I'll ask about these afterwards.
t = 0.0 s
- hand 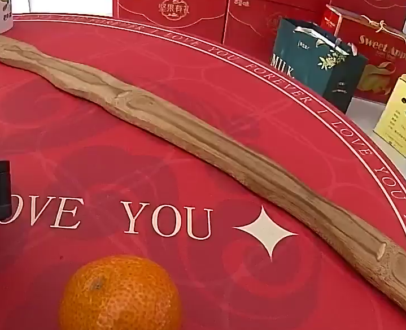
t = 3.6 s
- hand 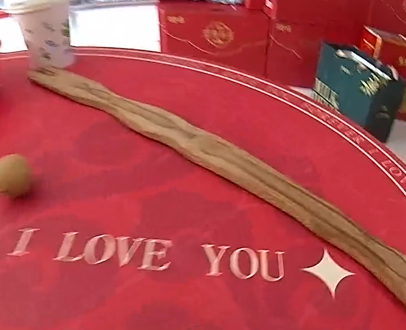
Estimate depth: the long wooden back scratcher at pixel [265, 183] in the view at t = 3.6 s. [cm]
20 cm.
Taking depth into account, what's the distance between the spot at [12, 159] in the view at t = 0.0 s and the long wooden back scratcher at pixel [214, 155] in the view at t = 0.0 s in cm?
11 cm.
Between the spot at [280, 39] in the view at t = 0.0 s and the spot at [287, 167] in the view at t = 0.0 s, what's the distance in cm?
110 cm.
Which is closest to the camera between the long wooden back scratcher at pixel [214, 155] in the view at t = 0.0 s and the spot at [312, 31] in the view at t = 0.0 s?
The long wooden back scratcher at pixel [214, 155] in the view at t = 0.0 s.
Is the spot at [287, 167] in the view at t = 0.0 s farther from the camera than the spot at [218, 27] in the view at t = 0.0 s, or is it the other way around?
The spot at [218, 27] in the view at t = 0.0 s.
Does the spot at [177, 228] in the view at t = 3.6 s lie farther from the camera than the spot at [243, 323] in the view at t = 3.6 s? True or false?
True.
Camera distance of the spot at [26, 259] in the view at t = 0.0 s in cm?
12 cm.
